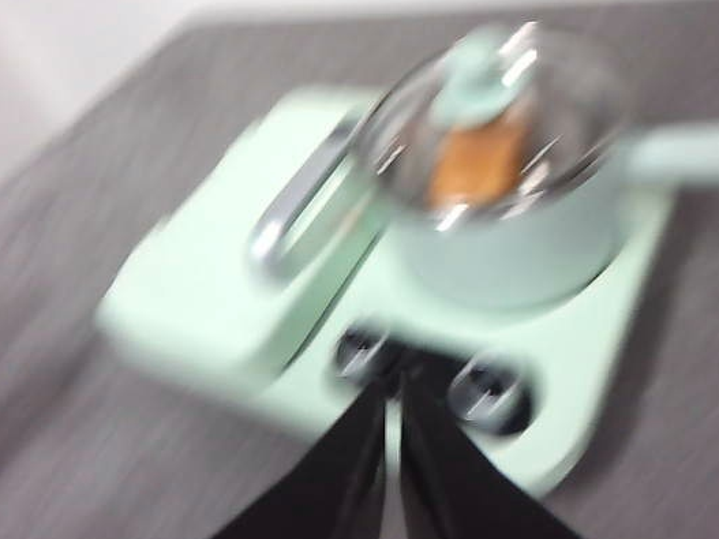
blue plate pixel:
Not found.
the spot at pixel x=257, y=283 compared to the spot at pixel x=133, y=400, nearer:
The spot at pixel x=257, y=283.
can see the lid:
True.
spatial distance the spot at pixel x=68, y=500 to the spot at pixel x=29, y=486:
4.4cm.
